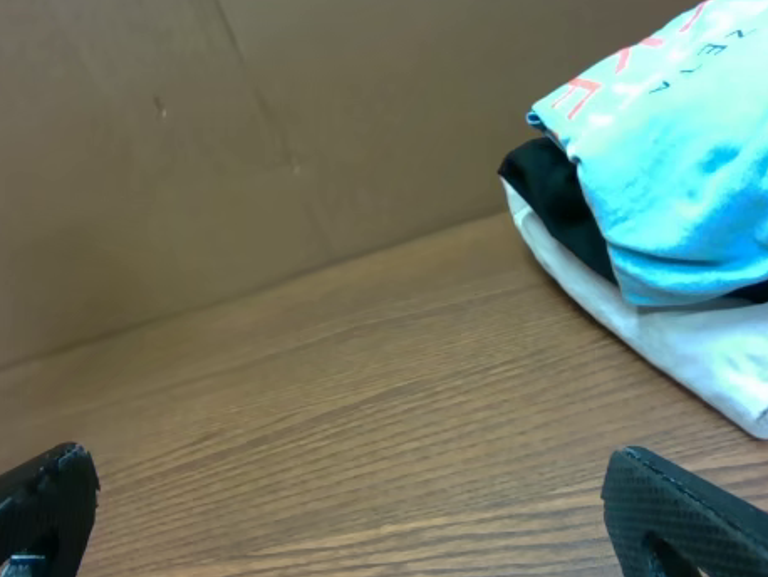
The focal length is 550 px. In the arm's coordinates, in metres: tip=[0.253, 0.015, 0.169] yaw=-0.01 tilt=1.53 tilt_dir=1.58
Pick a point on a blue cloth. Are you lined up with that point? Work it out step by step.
Blue cloth: pixel (713, 126)
Going straight down, the gripper lands: below the picture
Error right in the picture ≈ 0.171 m
Error up in the picture ≈ 0.200 m
Picture right, in the arm's axes = (cos(yaw), sin(yaw)) = (cos(-0.01), sin(-0.01)) = (1.000, -0.010)
Picture up, in the arm's axes = (-sin(yaw), cos(yaw)) = (0.010, 1.000)
Move = error right * picture right + error up * picture up = 0.171 * (1.000, -0.010) + 0.200 * (0.010, 1.000) = (0.173, 0.198) m
New position = tip + move = (0.253, 0.015) + (0.173, 0.198) = (0.426, 0.213) m
Distance to move = sqrt(0.173^2 + 0.198^2) = 0.263 m
Lined up (within 0.02 m)? 0.263 >= 0.02, so no
